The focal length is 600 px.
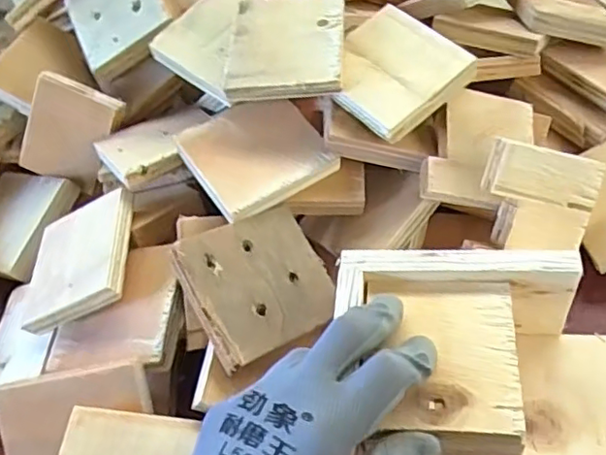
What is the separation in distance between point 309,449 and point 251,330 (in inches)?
4.53

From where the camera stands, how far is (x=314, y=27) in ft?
1.452

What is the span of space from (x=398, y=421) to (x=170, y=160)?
0.845ft

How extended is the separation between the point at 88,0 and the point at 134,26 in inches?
2.24

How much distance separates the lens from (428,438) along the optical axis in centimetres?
31.6

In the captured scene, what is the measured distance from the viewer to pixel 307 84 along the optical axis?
1.372 ft

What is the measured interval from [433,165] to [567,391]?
0.170 meters

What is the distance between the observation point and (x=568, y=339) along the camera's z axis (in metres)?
0.396

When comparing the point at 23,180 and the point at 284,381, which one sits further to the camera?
the point at 23,180

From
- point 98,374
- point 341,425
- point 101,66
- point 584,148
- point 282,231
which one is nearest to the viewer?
point 341,425

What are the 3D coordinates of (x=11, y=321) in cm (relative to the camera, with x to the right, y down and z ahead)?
(-21.8, 7.0, 46.8)

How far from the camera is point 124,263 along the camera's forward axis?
43.1 centimetres

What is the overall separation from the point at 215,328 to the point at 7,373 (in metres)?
0.175

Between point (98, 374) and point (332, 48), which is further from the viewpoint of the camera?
point (332, 48)

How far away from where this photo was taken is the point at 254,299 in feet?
1.278

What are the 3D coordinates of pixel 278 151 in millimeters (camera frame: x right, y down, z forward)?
(-17, -55, 437)

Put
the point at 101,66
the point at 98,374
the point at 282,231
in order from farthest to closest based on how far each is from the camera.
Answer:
the point at 101,66 → the point at 282,231 → the point at 98,374

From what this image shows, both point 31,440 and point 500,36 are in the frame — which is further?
point 500,36

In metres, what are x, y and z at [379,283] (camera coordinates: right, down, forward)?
(0.048, 0.035, 0.374)

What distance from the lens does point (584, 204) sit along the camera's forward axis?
0.413 m

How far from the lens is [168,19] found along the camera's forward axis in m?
0.493

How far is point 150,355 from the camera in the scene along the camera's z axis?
0.401m

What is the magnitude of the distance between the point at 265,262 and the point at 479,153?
17.0 centimetres
